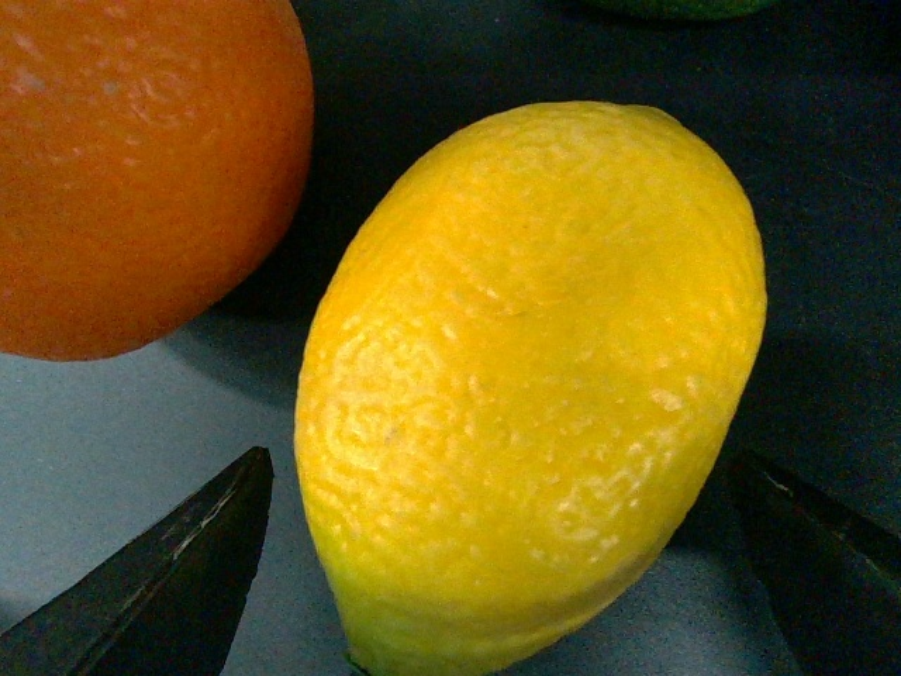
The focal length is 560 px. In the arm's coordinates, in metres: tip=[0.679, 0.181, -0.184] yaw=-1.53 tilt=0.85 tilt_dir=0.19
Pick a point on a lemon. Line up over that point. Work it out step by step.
Lemon: pixel (532, 344)
Where the gripper would land: (494, 470)
Offset right in the image ≈ 0.007 m
Offset up in the image ≈ 0.011 m
Image right, in the arm's axes = (cos(yaw), sin(yaw)) = (cos(-1.53), sin(-1.53)) = (0.041, -0.999)
Image up, in the arm's axes = (-sin(yaw), cos(yaw)) = (0.999, 0.041)
Move = offset right × image right + offset up × image up = 0.007 × (0.041, -0.999) + 0.011 × (0.999, 0.041) = (0.011, -0.007) m
New position = tip + move = (0.679, 0.181) + (0.011, -0.007) = (0.690, 0.174) m
Length of the move = √(0.011² + (-0.007)²) = 0.013 m
Already lined up (within 0.02 m)? 0.013 < 0.02, so yes
